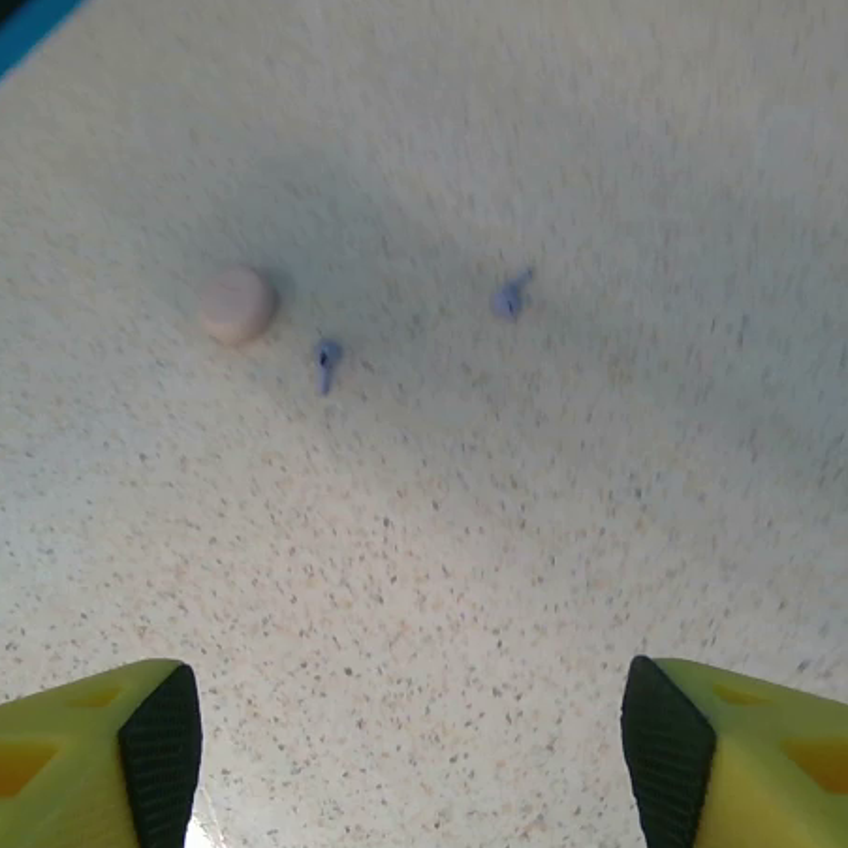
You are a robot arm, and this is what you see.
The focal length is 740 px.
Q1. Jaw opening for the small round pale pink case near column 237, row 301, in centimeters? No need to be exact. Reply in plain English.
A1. Edge to edge, the small round pale pink case near column 237, row 301 spans 5 cm.

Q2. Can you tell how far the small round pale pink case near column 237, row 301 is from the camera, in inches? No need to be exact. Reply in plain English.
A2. Seen from the camera, the small round pale pink case near column 237, row 301 lies at a depth of 17 in.

